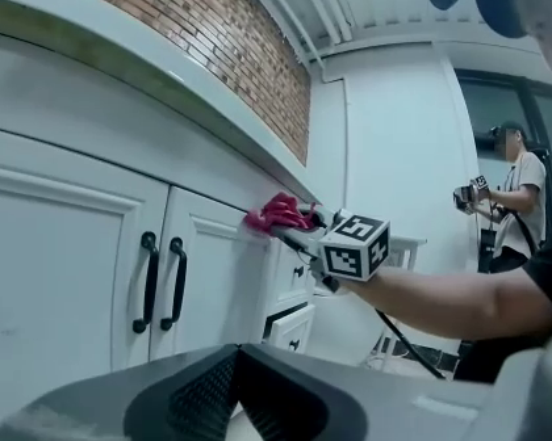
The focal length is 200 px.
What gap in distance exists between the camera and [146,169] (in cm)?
18.9

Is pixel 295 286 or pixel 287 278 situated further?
pixel 295 286

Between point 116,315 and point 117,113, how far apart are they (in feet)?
0.727

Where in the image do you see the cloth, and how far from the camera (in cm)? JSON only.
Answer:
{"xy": [280, 214], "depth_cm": 35.9}

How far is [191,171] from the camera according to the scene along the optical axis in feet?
0.799

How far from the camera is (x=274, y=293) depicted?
0.466 meters

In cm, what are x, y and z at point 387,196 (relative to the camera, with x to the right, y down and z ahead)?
(86.5, -19.8, 151.8)

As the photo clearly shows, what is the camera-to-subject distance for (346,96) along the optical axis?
1797 millimetres

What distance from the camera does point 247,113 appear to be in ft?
0.905

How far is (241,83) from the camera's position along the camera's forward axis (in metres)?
1.014

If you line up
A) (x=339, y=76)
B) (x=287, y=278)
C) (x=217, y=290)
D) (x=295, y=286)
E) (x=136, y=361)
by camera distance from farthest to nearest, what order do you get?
1. (x=339, y=76)
2. (x=295, y=286)
3. (x=287, y=278)
4. (x=217, y=290)
5. (x=136, y=361)

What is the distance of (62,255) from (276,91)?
5.208 feet

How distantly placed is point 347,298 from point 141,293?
947 mm

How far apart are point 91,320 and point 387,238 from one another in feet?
1.255

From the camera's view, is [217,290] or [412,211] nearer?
[217,290]

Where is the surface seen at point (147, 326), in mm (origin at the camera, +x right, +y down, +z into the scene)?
(-153, 129, 188)

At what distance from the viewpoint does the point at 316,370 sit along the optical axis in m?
0.072

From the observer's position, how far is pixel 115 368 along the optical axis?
0.473 feet
